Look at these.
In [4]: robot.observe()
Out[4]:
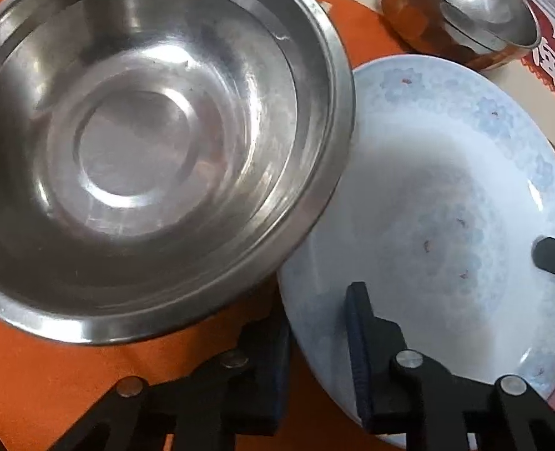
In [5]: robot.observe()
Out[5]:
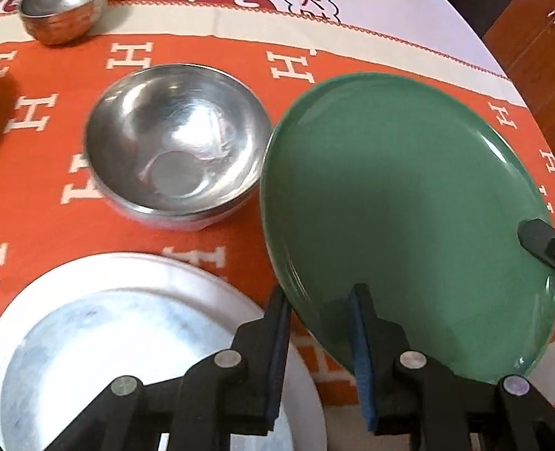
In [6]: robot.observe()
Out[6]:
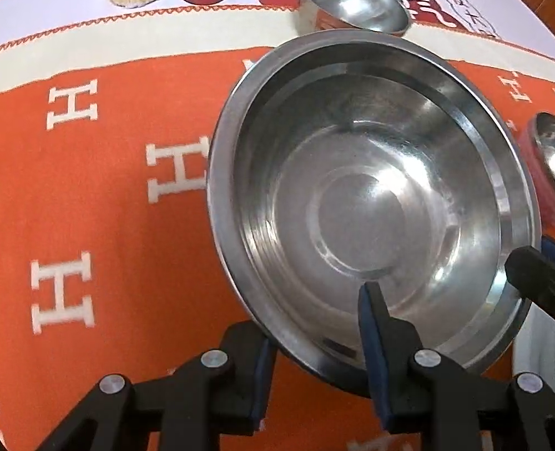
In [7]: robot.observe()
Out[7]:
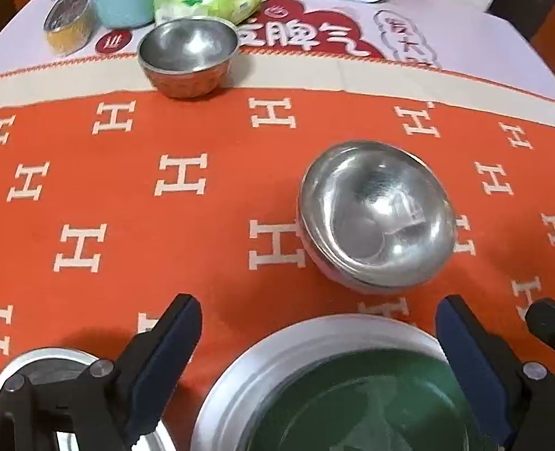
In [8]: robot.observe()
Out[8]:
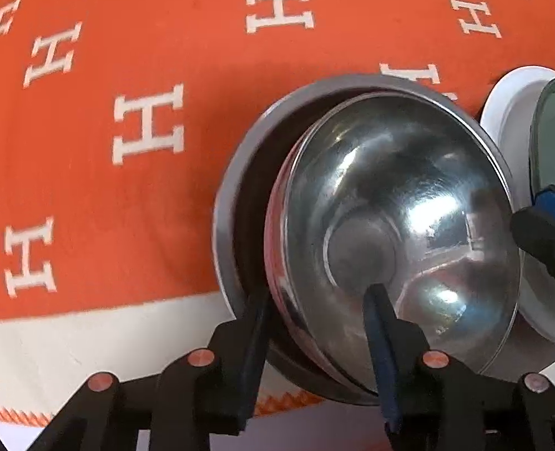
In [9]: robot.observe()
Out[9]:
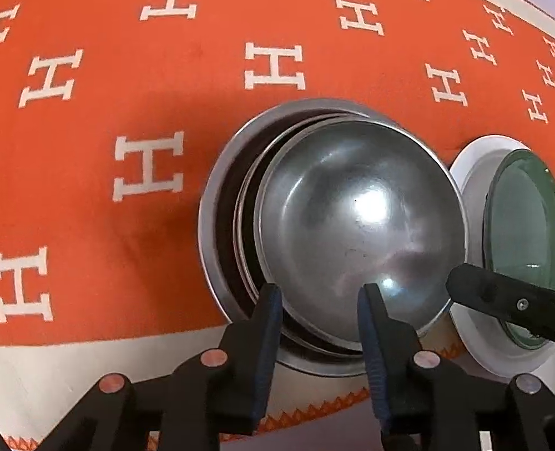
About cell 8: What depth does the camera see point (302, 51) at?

around 202 millimeters

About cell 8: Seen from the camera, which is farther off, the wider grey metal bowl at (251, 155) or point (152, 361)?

point (152, 361)

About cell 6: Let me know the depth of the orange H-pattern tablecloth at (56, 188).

around 201 millimeters

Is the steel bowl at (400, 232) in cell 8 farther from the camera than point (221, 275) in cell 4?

yes

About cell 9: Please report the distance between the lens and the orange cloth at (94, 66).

around 204 millimeters

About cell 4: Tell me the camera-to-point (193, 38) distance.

around 128 millimeters

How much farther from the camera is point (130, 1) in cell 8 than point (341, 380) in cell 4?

96 millimeters

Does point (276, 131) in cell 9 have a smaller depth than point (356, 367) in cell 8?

no

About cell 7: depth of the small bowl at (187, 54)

around 341 millimeters

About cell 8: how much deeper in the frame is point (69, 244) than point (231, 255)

around 44 millimeters

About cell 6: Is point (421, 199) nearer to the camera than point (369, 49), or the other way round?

point (369, 49)

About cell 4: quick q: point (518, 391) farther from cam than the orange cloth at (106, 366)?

no

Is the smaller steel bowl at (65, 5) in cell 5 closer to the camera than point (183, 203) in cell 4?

no

